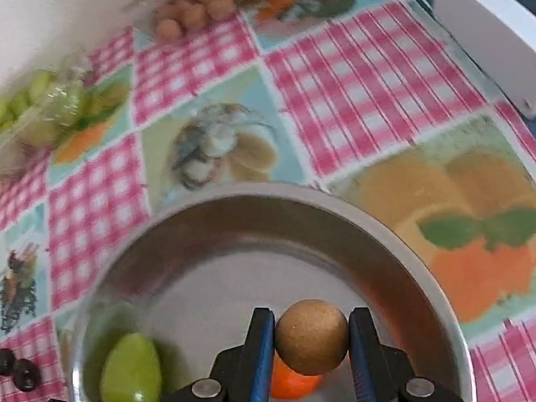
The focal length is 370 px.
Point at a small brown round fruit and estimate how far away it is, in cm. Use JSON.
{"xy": [310, 330], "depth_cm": 10.9}
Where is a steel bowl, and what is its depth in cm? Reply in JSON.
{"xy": [237, 249], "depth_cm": 21.4}
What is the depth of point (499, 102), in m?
0.204
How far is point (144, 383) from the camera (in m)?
0.177
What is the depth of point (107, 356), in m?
0.205
